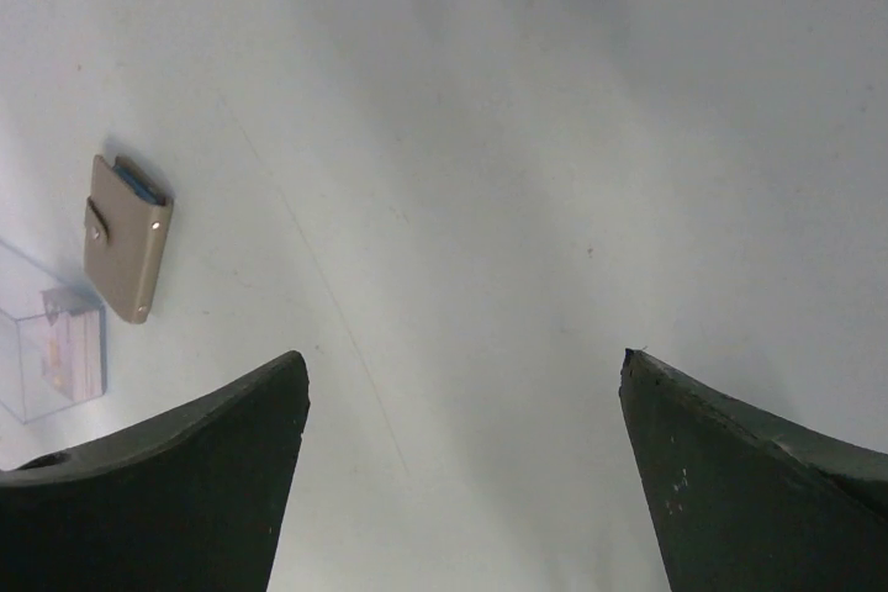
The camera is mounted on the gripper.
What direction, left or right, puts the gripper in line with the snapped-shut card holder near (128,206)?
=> left
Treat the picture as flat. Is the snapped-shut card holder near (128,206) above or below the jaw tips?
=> above
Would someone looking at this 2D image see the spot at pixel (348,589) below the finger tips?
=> yes
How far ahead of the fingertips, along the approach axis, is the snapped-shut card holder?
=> about 8.0 inches
